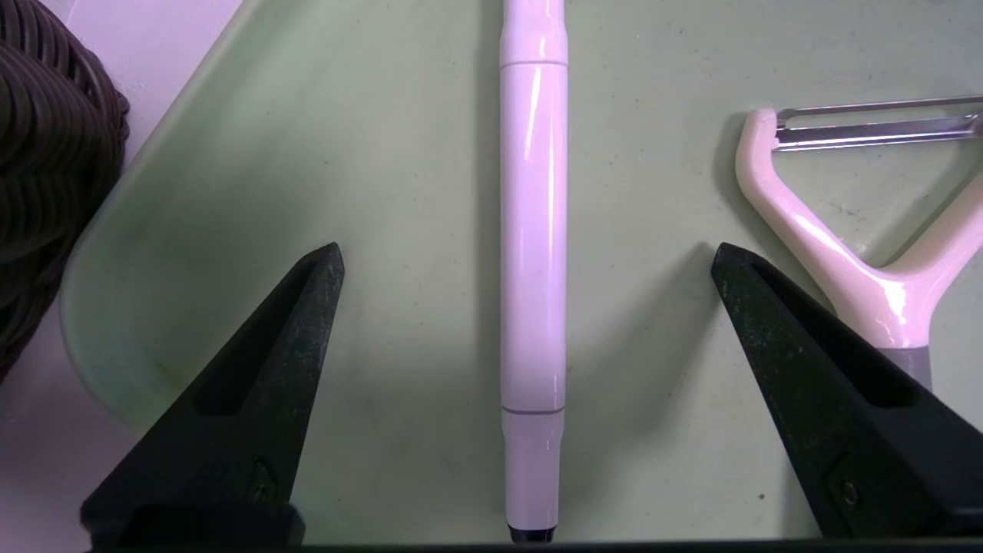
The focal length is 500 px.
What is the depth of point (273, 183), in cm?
12.9
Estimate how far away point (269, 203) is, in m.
0.130
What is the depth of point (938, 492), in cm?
6.1
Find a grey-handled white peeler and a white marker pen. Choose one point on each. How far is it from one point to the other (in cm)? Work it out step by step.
Grey-handled white peeler: at (836, 245), depth ≈ 11.5 cm
White marker pen: at (534, 231), depth ≈ 11.5 cm
Gap in the image plane ≈ 7.1 cm
Depth gap = 11.5 − 11.5 = 0.0 cm
Total distance = √(gap in the image plane² + depth gap²) = √(7.1² + 0.0²) = 7.1 cm
